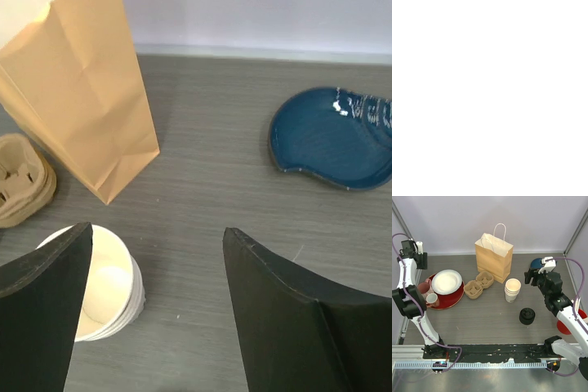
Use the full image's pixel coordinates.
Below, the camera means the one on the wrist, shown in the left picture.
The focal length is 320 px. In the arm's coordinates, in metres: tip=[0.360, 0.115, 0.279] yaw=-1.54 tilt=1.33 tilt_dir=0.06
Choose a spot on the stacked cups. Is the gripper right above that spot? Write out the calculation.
Stacked cups: at (110, 282)
Where the gripper would land: (186, 306)
Offset right in the image ≈ -0.060 m
Offset up in the image ≈ 0.006 m
Image right, in the arm's axes = (cos(yaw), sin(yaw)) = (cos(-1.54), sin(-1.54)) = (0.031, -1.000)
Image up, in the arm's axes = (-sin(yaw), cos(yaw)) = (1.000, 0.031)
Move = offset right × image right + offset up × image up = -0.060 × (0.031, -1.000) + 0.006 × (1.000, 0.031) = (0.004, 0.060) m
Goal = tip + move = (0.360, 0.115) + (0.004, 0.060) = (0.364, 0.175) m
Distance to move = √(0.004² + 0.060²) = 0.060 m
Lined up (within 0.02 m)? 0.060 ≥ 0.02, so no
